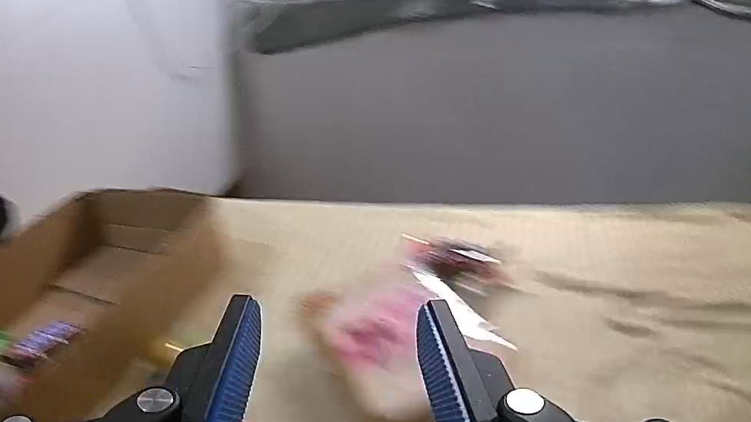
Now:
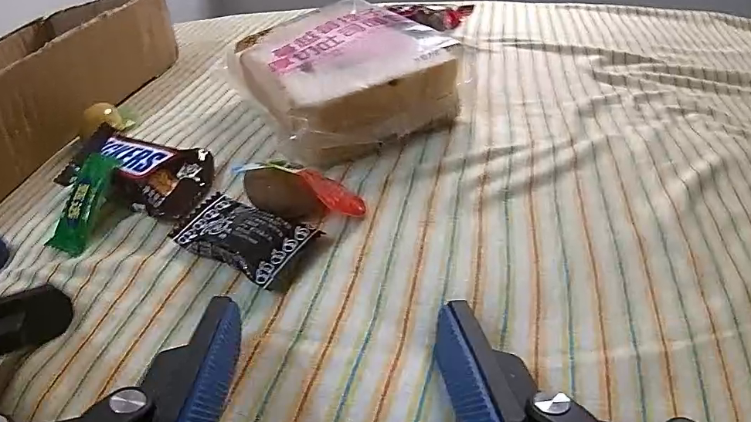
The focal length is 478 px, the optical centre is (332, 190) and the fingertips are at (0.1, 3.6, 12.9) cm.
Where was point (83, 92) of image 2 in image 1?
[150, 326]
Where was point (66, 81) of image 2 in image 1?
[137, 322]
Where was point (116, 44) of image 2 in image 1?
[179, 276]
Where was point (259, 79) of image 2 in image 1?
[330, 356]
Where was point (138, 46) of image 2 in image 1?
[197, 270]
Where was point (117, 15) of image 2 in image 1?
[180, 249]
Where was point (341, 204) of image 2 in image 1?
out of view
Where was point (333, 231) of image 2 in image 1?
out of view
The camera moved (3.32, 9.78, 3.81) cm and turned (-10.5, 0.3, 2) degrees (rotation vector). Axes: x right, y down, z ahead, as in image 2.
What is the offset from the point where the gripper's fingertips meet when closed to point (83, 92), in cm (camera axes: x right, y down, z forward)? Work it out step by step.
Match in image 1: (150, 326)
Lens distortion: too large to triangulate
Depth ~ 25.7 cm
Right of the camera ~ -15.1 cm
Down from the camera ~ -5.9 cm
From the fingertips = (right, down, depth) - fingertips = (-15.1, -5.9, 25.7) - (0.1, 3.6, 12.9) = (-15.2, -9.5, 12.8) cm
Is that point where the fingertips would close? no
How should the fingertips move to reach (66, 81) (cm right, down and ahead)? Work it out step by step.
Match in image 1: (137, 322)
Lens distortion: too large to triangulate
Depth ~ 24.1 cm
Right of the camera ~ -15.5 cm
Down from the camera ~ -6.3 cm
From the fingertips = (right, down, depth) - fingertips = (-15.5, -6.3, 24.1) - (0.1, 3.6, 12.9) = (-15.6, -9.9, 11.2) cm
Is that point where the fingertips would close? no
